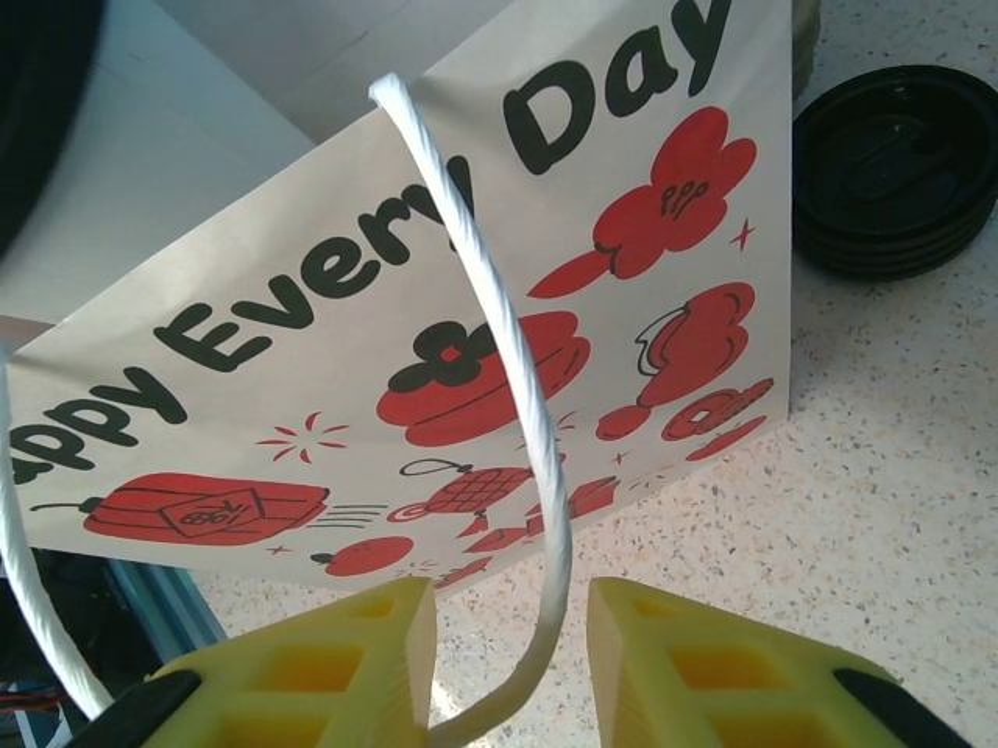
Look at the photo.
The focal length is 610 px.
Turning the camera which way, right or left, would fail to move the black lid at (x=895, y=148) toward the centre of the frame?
Left.

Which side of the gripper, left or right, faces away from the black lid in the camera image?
Left.

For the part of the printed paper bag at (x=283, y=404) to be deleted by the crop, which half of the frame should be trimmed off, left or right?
Left.

